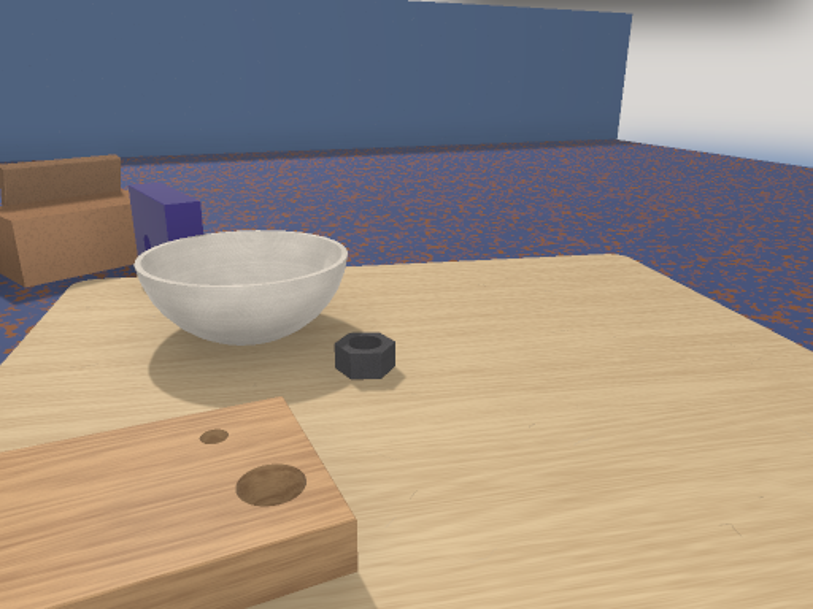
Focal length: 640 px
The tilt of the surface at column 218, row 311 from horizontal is 69 degrees.
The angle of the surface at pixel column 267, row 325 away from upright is 36 degrees.
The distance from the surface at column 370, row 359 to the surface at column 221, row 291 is 0.076 m.
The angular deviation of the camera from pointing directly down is 70 degrees.
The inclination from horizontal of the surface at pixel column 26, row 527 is 0 degrees.
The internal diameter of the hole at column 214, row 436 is 0.010 m.
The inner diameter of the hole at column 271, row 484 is 0.021 m.
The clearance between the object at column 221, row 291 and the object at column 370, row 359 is 0.023 m.
